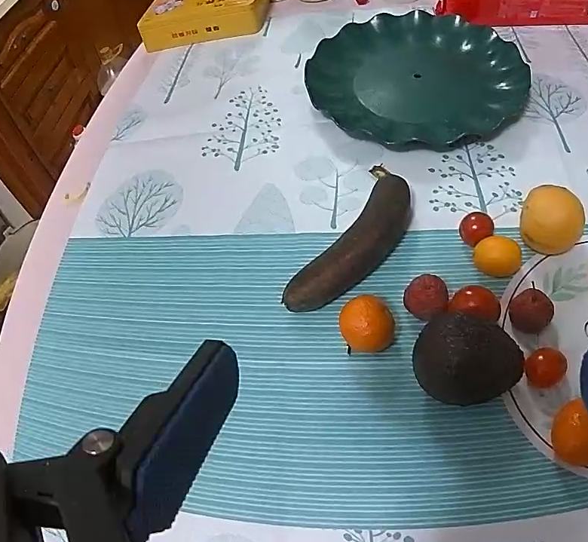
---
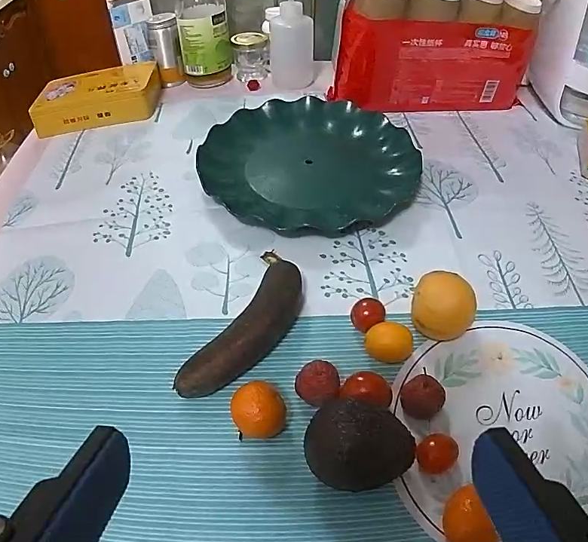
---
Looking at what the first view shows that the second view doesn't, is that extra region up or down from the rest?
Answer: Down
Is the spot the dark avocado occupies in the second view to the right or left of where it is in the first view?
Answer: Left
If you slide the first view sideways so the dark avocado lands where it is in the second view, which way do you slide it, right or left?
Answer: Left
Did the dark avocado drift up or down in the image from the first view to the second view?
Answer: Down
